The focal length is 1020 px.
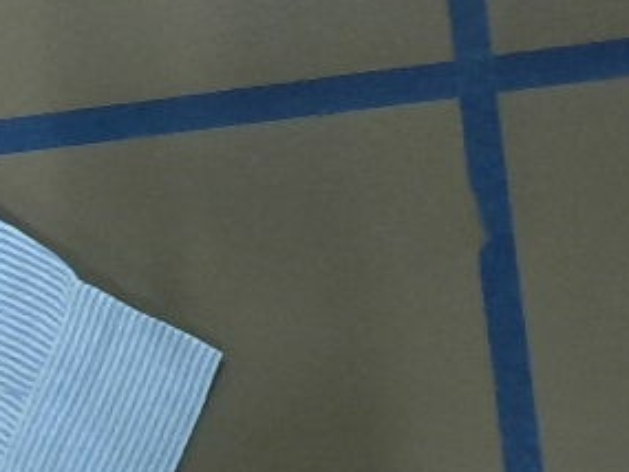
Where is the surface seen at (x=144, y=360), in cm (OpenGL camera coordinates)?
(-4.5, -3.3, -27.2)

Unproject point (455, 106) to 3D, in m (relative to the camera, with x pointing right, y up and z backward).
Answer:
(0.037, 0.034, -0.270)

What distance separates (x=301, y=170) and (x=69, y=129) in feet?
0.214

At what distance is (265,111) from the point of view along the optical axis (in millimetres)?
274

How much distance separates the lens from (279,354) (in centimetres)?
27.3

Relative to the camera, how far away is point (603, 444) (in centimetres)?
26.7

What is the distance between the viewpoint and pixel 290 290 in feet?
0.895

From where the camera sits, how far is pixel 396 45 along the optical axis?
0.889 ft

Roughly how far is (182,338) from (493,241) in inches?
3.38

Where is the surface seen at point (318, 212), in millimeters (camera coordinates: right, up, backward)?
(1, 6, -272)

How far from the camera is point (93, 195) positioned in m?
0.278

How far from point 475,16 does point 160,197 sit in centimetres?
9.7

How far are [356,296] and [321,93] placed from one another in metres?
0.055

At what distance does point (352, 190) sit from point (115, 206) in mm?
65

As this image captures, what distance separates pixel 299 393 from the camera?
27.3cm

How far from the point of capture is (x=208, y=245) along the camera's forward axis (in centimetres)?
27.5

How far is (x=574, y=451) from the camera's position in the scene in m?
0.267

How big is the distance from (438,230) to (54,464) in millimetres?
120
